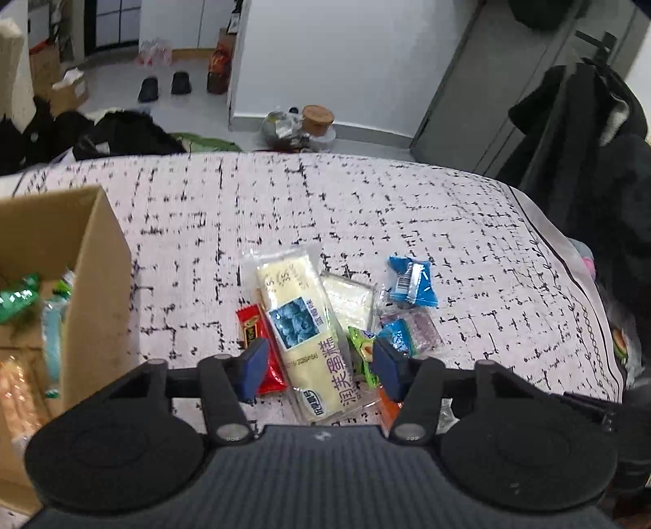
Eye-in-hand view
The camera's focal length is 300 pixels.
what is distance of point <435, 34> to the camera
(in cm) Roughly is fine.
96
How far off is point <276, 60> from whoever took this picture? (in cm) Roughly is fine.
100
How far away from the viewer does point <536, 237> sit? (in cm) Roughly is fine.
39
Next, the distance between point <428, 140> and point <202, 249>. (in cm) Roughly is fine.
142
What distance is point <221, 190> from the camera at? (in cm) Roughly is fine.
32
